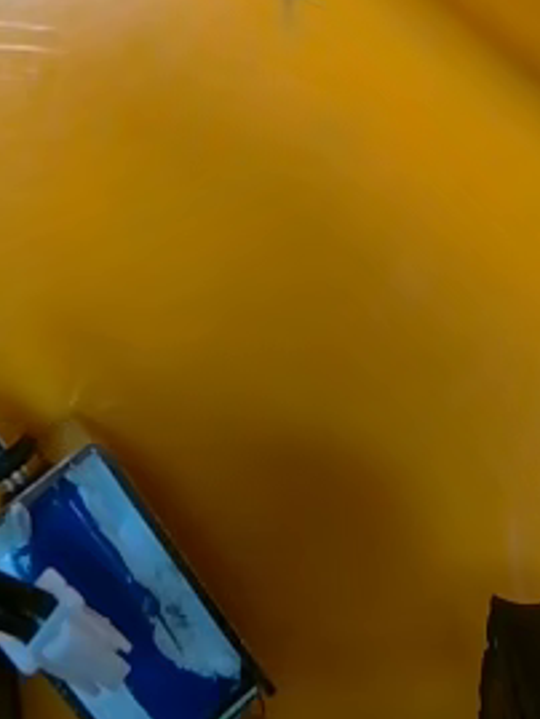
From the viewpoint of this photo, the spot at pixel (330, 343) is 4 inches away.
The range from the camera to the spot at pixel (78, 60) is 4 inches.
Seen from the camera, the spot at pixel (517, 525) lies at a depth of 5 inches.
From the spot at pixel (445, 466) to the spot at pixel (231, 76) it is 2 inches.
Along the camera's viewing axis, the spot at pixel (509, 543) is 5 inches out.
